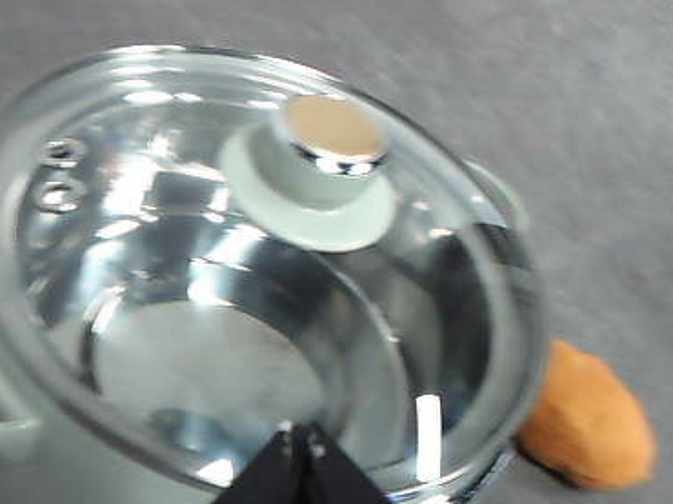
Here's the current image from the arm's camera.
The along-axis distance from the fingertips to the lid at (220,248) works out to 29 centimeters.
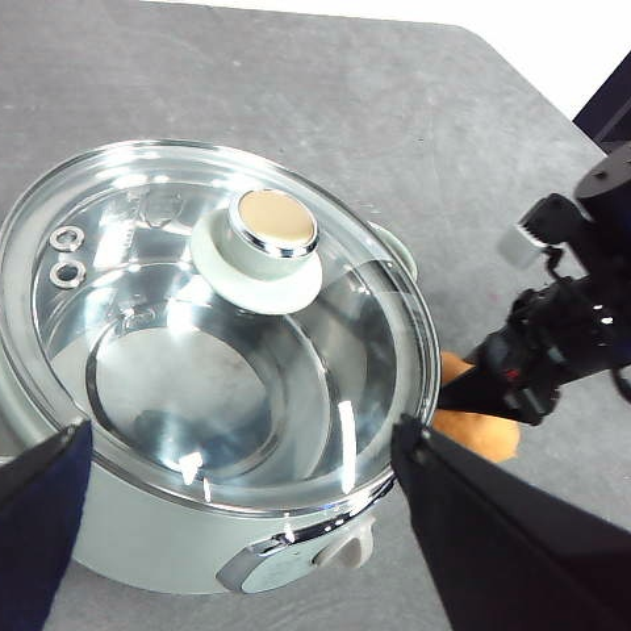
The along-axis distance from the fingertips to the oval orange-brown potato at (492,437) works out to 25 centimeters.
